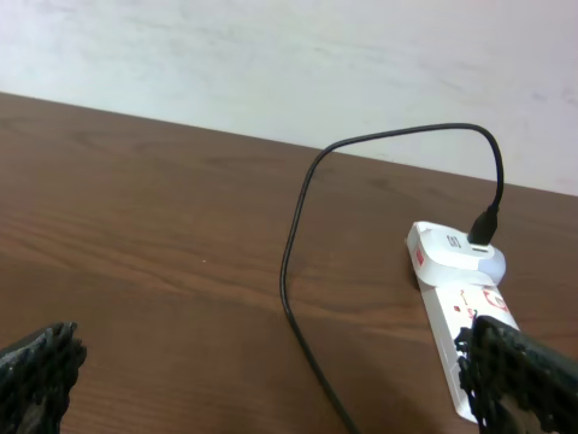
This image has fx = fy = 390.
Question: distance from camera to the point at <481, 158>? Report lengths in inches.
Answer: 24

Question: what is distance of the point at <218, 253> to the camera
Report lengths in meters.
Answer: 0.36

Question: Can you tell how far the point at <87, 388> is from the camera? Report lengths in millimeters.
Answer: 234

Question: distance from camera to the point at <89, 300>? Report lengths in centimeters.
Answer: 29

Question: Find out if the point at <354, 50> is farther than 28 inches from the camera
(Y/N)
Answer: N

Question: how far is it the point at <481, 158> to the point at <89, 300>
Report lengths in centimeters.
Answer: 57

